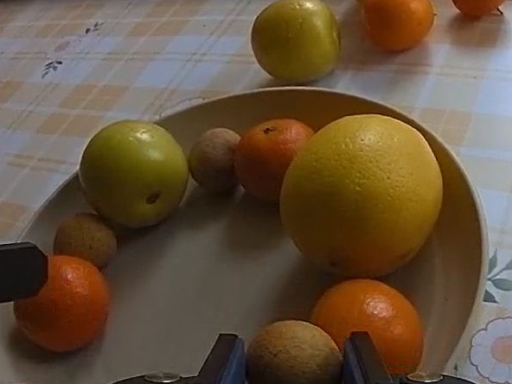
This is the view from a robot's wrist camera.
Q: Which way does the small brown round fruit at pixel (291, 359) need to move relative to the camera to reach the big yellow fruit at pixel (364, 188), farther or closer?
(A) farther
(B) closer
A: (A)
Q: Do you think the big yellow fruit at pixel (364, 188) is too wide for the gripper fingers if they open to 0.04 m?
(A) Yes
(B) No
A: (A)
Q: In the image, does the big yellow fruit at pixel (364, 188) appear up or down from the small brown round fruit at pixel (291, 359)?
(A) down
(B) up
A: (B)
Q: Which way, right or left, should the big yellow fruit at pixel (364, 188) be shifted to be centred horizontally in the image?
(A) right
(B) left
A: (B)
